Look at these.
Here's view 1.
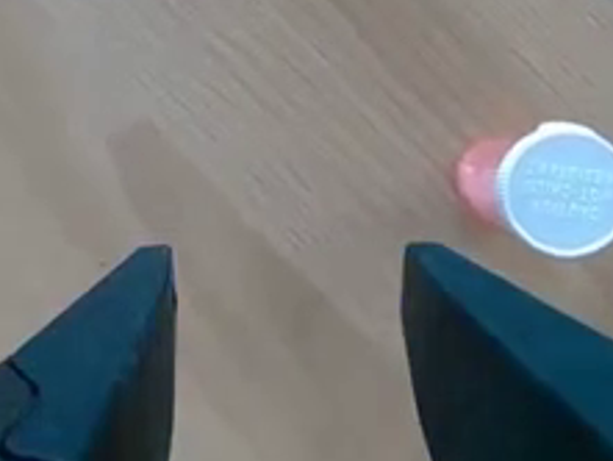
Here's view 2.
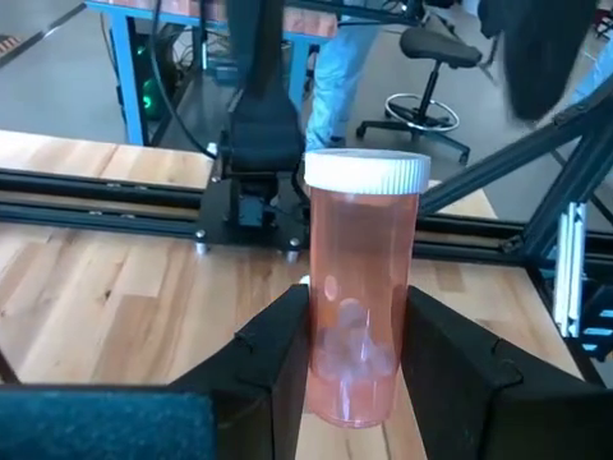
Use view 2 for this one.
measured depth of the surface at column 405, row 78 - 2.992 meters
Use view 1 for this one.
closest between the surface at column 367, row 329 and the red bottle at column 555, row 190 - the red bottle at column 555, row 190
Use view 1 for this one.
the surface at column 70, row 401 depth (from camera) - 0.068 meters
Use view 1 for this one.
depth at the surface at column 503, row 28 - 0.247 meters
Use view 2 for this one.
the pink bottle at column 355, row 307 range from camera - 0.091 meters
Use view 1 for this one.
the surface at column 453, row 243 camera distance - 0.252 meters
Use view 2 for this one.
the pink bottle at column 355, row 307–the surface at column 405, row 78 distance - 3.191 meters
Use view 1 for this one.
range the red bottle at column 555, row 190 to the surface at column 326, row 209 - 0.077 meters
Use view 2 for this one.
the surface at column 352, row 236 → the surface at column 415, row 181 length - 0.018 meters
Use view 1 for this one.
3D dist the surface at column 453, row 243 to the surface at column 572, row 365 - 0.175 meters
